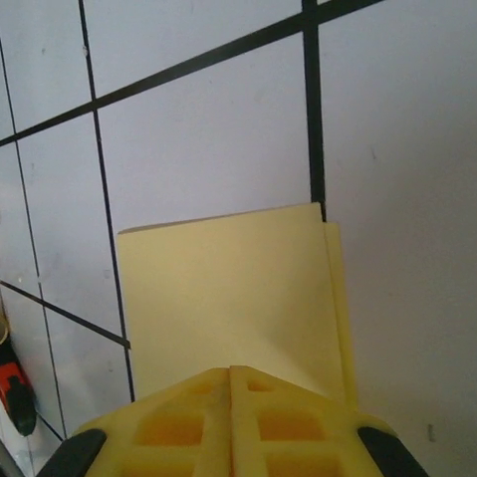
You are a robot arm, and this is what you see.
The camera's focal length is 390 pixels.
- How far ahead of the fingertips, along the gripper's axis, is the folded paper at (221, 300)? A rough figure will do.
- 3cm
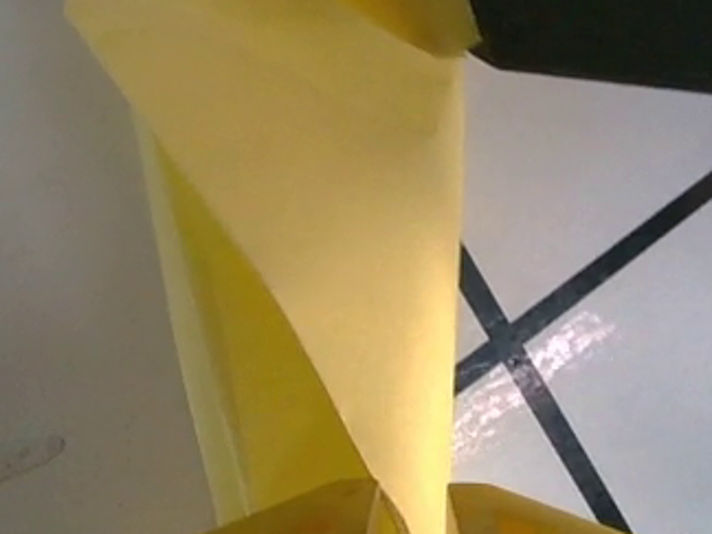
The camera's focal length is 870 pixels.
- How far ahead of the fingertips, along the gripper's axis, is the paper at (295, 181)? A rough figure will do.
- 3cm
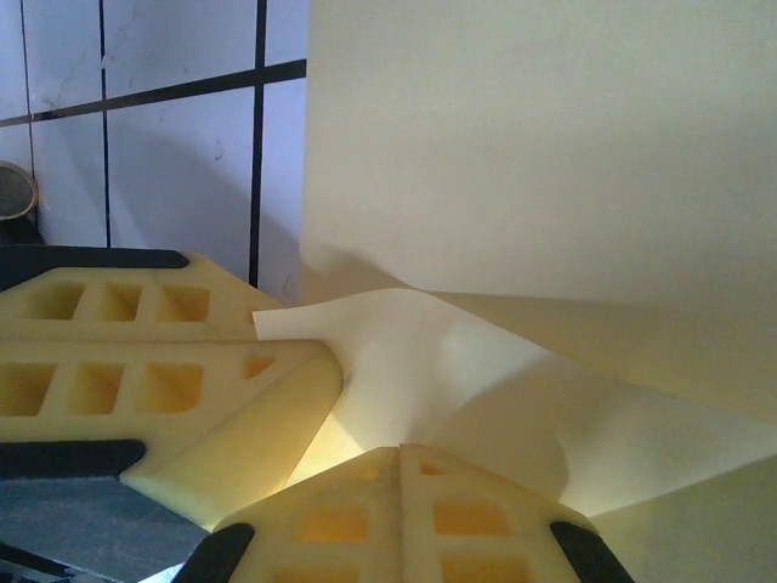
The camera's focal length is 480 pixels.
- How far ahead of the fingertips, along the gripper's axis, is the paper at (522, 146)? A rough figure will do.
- 1cm
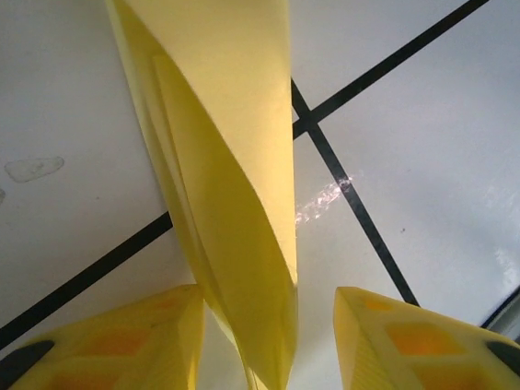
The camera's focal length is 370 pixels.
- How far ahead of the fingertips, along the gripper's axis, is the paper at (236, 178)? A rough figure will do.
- 1cm
